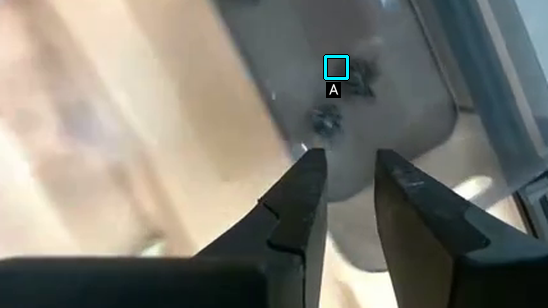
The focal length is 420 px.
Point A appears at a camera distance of 10.7 inches.
